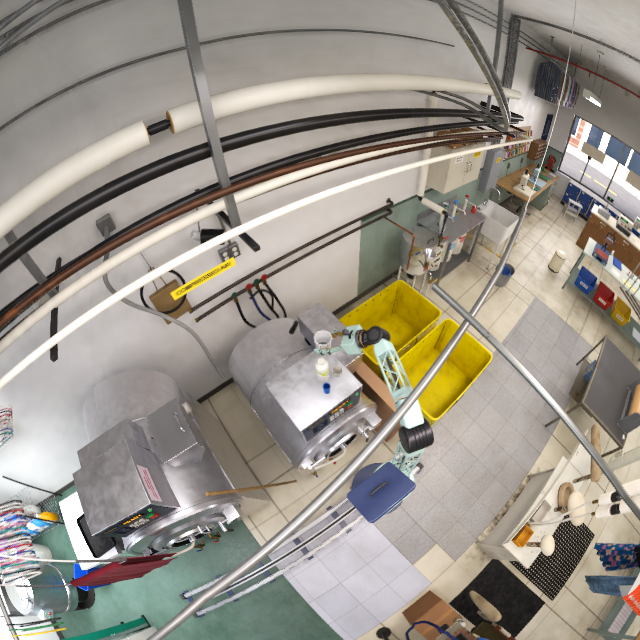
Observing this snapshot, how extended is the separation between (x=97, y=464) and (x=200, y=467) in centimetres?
64.1

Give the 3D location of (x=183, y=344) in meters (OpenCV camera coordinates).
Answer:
(-1.205, 0.216, 2.389)

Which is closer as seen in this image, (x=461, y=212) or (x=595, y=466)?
(x=595, y=466)

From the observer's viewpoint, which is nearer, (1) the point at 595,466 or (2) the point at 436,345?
(1) the point at 595,466

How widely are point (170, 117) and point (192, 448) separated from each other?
1.606 metres

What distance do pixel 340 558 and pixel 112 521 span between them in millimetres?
2050

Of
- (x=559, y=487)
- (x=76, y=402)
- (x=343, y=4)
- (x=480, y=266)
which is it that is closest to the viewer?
(x=343, y=4)

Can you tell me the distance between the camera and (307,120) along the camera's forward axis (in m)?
1.144

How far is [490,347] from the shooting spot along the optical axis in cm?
329.1

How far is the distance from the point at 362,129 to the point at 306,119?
121.1cm

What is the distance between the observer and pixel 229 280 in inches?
90.42

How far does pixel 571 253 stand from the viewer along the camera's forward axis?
4373 mm

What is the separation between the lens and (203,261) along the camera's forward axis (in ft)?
6.614

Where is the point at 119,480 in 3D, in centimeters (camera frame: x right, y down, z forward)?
(-97.3, 77.9, 103.7)

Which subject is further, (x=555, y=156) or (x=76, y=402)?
(x=555, y=156)

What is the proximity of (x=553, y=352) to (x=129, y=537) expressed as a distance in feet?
15.872

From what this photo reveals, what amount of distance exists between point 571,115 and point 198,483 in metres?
9.771

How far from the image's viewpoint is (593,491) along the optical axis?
6.382ft

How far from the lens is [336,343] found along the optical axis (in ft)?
6.433

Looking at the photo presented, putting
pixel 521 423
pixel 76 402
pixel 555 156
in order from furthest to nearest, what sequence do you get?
pixel 555 156 > pixel 521 423 > pixel 76 402

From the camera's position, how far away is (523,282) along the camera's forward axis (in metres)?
3.931

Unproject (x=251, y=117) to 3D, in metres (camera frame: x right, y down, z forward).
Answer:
(-0.431, -1.275, 1.504)

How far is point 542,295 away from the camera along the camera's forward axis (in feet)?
12.305
